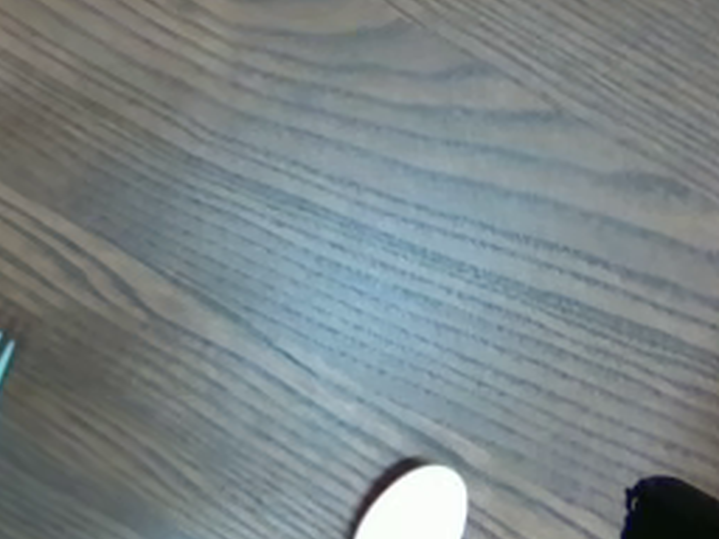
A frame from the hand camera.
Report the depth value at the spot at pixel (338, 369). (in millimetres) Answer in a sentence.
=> The spot at pixel (338, 369) sits 322 millimetres from the camera.
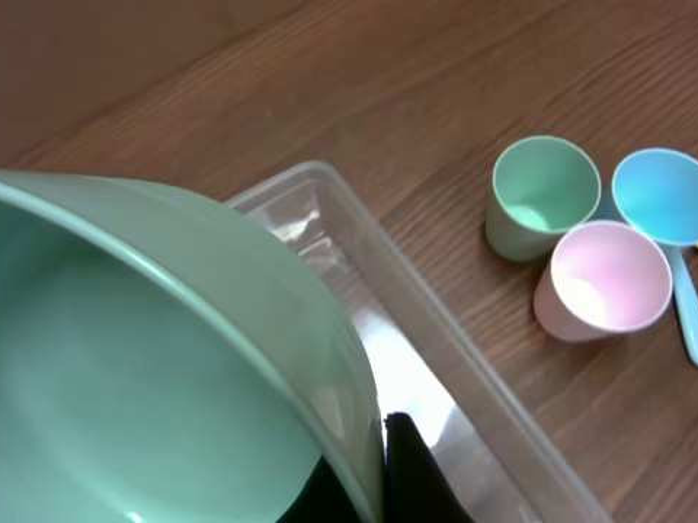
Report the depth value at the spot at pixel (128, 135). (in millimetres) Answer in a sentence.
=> The spot at pixel (128, 135) sits 474 millimetres from the camera.
